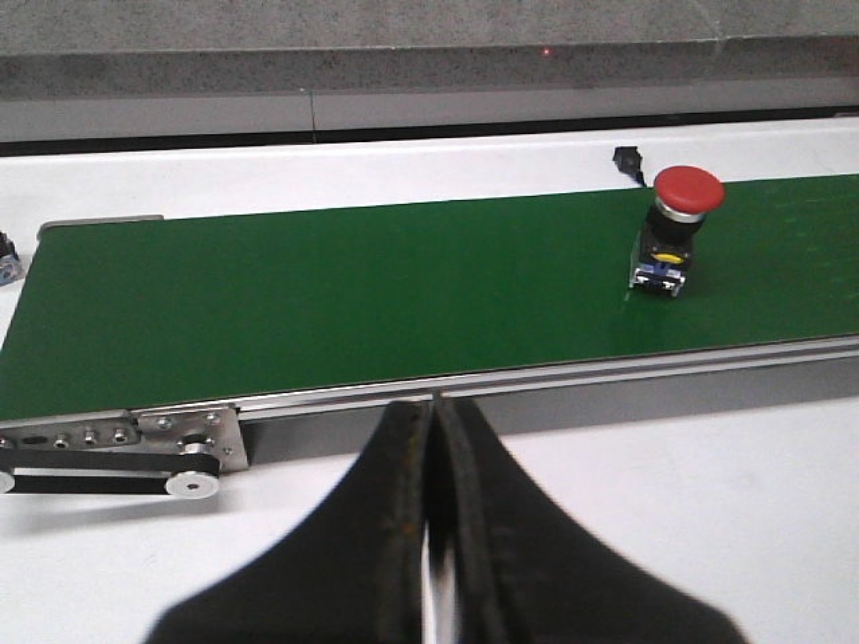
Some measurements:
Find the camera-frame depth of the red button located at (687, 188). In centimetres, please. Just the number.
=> 38.0
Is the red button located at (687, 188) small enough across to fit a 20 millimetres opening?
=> No.
